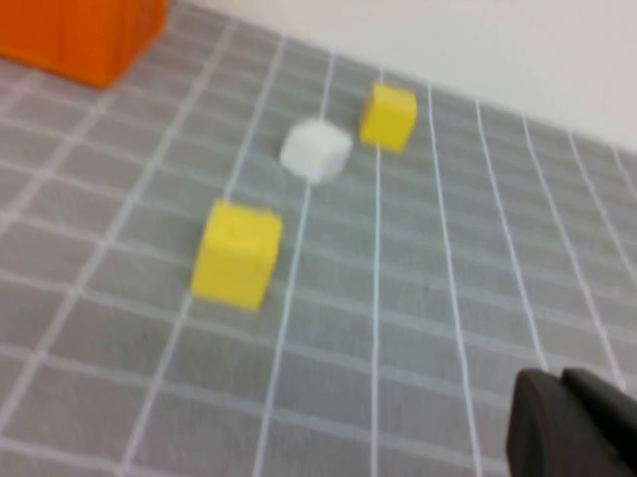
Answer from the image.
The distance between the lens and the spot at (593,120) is 0.60 m.
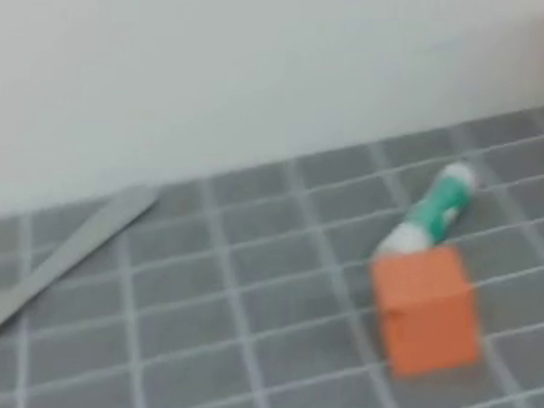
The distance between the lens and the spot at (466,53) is 0.64 m.
